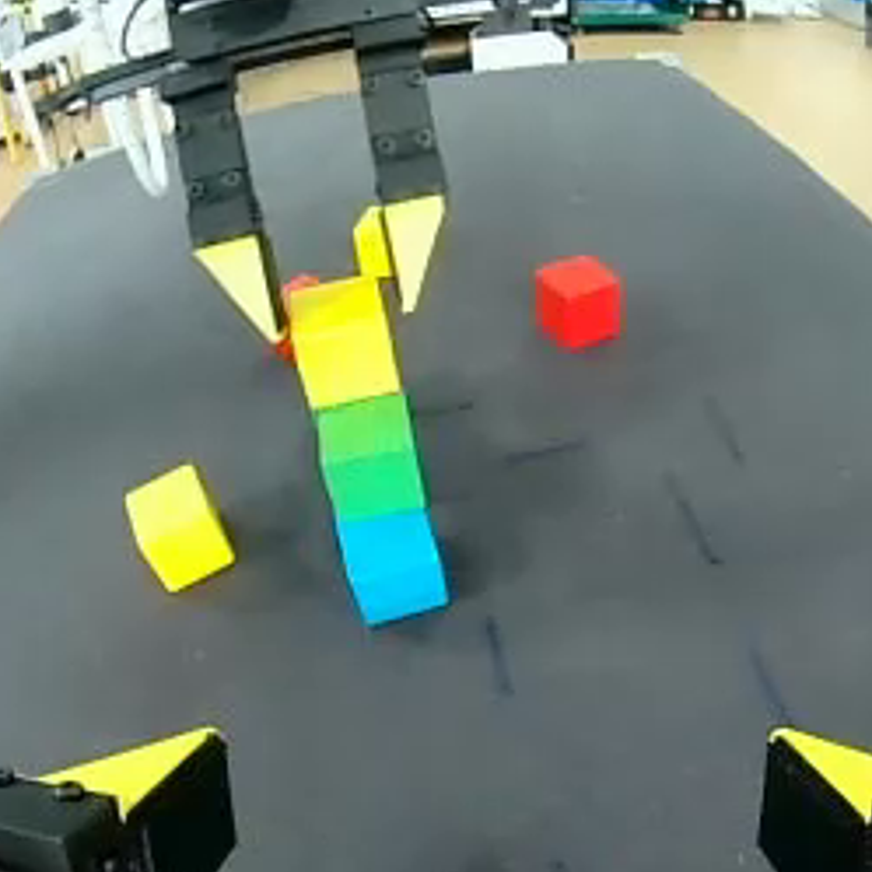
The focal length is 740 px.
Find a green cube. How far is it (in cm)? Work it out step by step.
Position in the image: (372, 474)
Edge pixels: (358, 400), (379, 514)
Size in the image = sqrt((379 - 358)^2 + (514 - 400)^2) = 116 px
True size ≈ 3.7 cm
Distance = focal length * true size / size in the image = 740 * 3.7 / 116 = 23.6 cm
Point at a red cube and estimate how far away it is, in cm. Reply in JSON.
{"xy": [583, 299], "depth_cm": 33.4}
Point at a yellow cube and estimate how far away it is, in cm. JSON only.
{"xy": [169, 509], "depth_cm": 25.3}
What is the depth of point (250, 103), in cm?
300.9
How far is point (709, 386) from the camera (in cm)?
32.8
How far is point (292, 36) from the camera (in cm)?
18.7
